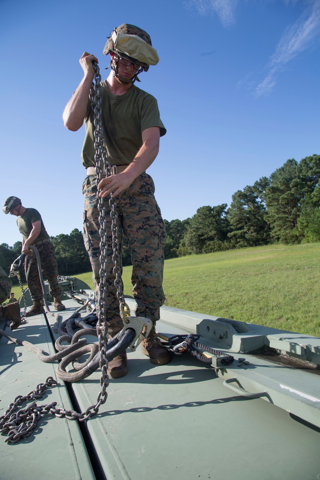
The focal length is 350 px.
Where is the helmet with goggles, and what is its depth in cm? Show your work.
Location: (131, 49)
Opposite edges: (112, 30), (148, 67)
Size in the image = sqrt((148 - 112)**2 + (67 - 30)**2) = 52 px
Real size ~ 26.6 cm
Distance = focal length * real size / size in the image = 350 * 26.6 / 52 = 179.0 cm
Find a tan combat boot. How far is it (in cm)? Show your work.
Location: (117, 364)
Opposite edges: (116, 333), (118, 378)
Size in the image = sqrt((118 - 116)**2 + (378 - 333)**2) = 45 px
Real size ~ 21.5 cm
Distance = focal length * real size / size in the image = 350 * 21.5 / 45 = 167.2 cm
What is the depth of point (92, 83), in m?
1.730
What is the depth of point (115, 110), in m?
2.021
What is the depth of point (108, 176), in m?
1.559
